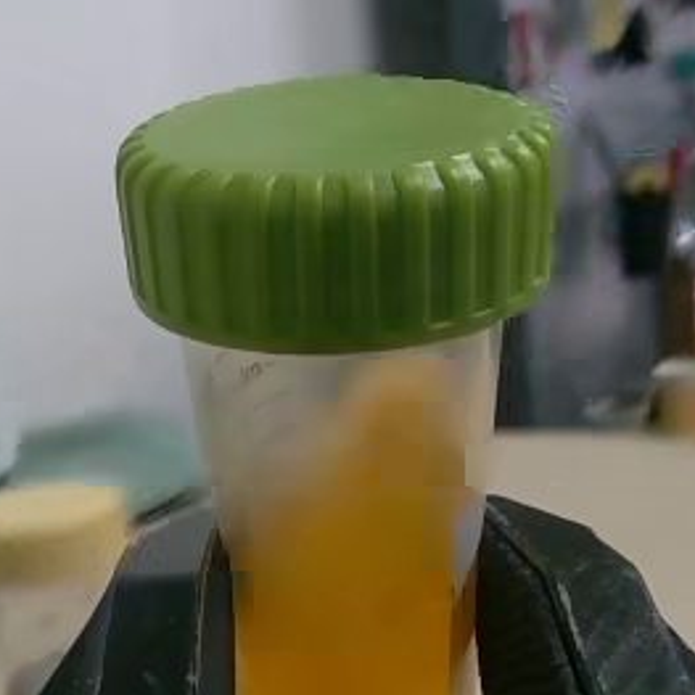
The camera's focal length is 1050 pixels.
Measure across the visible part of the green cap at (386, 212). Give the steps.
True size ~ 3.1 cm
Edge pixels: (121, 222), (554, 206)
Size in the image = sqrt((554 - 121)**2 + (222 - 206)**2) = 433 px
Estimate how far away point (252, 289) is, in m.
0.070
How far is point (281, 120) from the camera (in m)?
0.081
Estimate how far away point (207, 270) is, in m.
0.071
